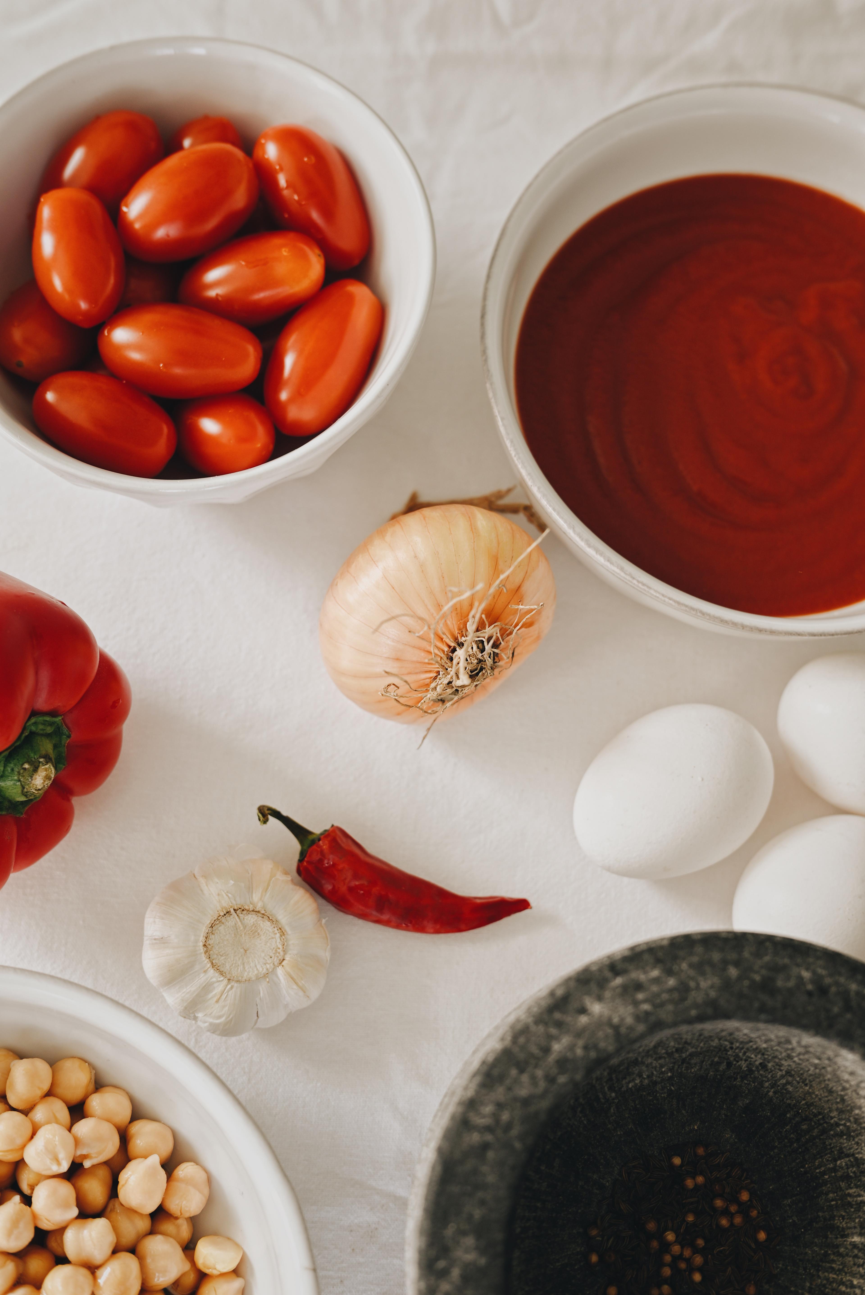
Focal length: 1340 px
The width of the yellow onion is 6.8 centimetres.
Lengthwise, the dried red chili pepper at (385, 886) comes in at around 7.8 centimetres.
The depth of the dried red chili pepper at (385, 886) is 37.4 centimetres.
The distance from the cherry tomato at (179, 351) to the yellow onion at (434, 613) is 9.5 centimetres.
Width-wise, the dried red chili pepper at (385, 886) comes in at 1.6 centimetres.
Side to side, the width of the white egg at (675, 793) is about 4.4 centimetres.
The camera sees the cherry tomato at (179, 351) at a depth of 34.5 centimetres.
